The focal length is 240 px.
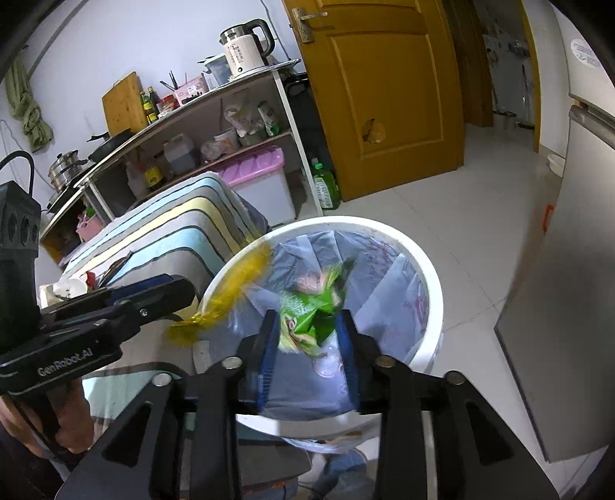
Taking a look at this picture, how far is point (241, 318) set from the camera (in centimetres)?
26.7

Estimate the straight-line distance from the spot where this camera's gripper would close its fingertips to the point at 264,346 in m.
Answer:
0.045

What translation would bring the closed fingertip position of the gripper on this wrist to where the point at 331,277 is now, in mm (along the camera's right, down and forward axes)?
(14, -25, 7)

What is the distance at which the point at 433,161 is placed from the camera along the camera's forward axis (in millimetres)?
1089

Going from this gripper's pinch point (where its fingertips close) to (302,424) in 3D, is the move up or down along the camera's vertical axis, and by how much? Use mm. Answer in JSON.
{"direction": "down", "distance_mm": 72}

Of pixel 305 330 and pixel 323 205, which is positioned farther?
pixel 323 205

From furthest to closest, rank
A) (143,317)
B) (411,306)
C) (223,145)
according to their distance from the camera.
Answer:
(223,145) > (411,306) > (143,317)

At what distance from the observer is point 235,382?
0.068m

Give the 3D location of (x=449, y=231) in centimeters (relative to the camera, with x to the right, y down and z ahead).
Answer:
(58.7, -11.0, 83.9)

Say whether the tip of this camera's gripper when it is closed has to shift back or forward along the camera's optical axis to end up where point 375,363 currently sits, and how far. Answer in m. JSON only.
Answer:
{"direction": "back", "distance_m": 0.053}

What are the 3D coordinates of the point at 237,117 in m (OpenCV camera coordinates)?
(-0.321, -0.661, 0.936)

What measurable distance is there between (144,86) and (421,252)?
154.9 cm

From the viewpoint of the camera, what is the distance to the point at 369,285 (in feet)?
1.008

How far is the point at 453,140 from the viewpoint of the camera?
40.33 inches

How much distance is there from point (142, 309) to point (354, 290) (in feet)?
0.925

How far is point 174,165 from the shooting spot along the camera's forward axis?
1.071 meters

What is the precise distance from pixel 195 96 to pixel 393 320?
111.5cm

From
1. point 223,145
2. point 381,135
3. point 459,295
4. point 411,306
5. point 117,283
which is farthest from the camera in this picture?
point 223,145

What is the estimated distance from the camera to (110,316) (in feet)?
0.270

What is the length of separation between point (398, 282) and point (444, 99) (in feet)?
4.018

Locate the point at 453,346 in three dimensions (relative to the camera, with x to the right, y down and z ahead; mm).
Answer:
(408, 243, 528)

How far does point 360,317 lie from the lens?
336 mm

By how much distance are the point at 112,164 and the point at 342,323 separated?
1509mm

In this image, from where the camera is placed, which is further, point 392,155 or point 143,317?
point 392,155

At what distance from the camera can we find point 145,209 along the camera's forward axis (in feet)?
1.473

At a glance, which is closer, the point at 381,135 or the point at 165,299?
the point at 165,299

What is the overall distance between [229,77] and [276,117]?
0.343 meters
